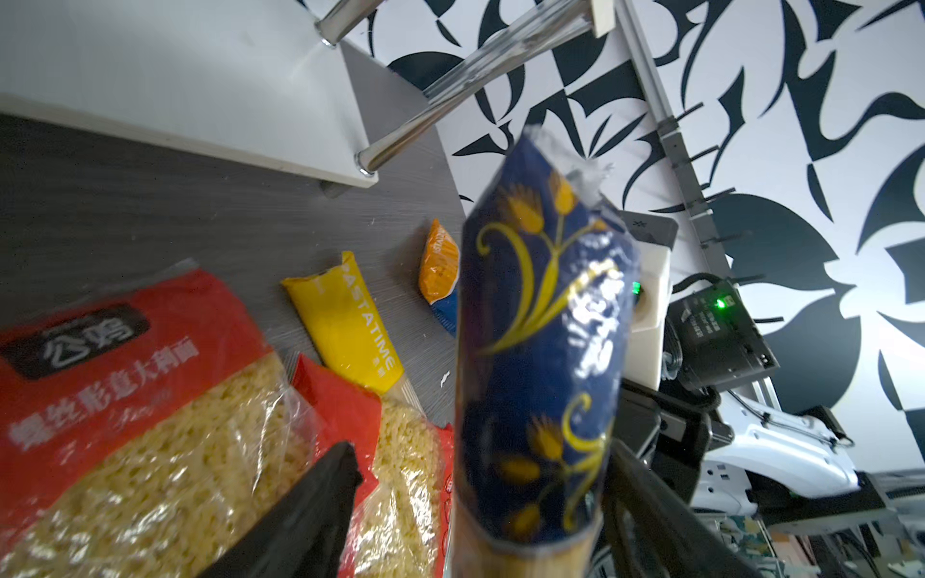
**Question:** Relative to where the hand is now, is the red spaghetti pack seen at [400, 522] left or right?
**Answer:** left

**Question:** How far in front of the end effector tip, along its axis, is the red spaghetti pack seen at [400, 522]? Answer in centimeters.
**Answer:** 11

